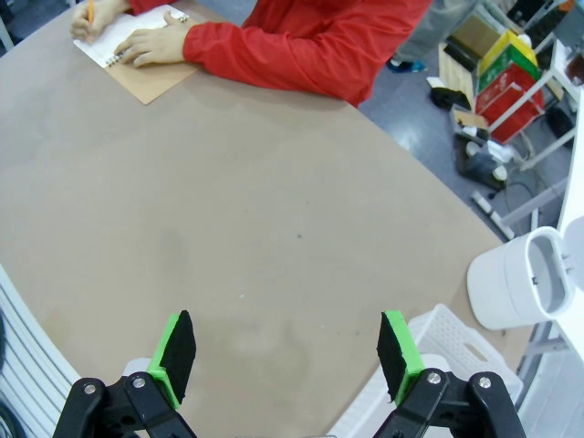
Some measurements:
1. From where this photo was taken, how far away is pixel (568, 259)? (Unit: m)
0.385 m
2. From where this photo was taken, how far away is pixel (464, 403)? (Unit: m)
0.080 m
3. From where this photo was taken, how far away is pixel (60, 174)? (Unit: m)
0.411 m
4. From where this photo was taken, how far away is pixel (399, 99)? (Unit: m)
1.840 m
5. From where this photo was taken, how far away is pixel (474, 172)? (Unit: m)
1.731 m
